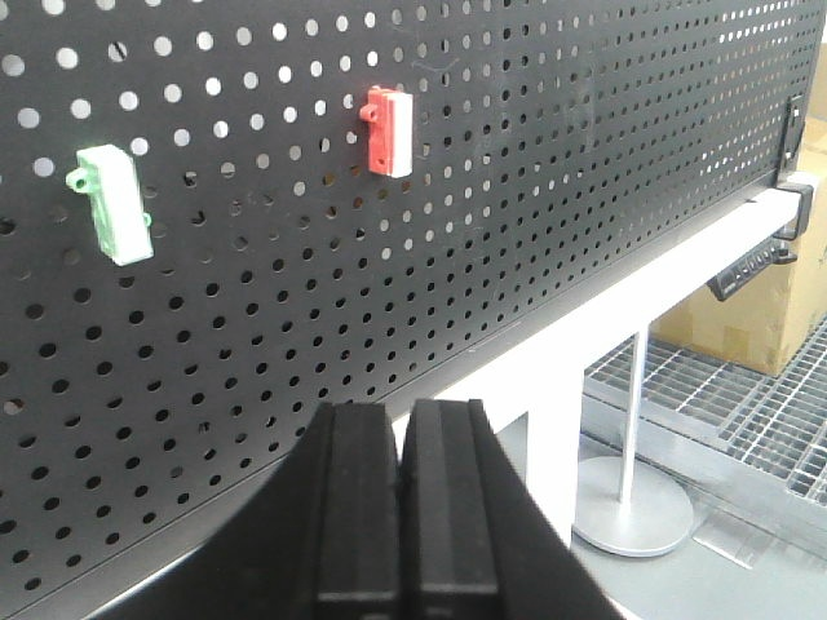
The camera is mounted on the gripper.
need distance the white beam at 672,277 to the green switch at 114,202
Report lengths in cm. 45.5 cm.
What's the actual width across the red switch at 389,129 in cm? 2.0 cm.
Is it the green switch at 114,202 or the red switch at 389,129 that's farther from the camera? The red switch.
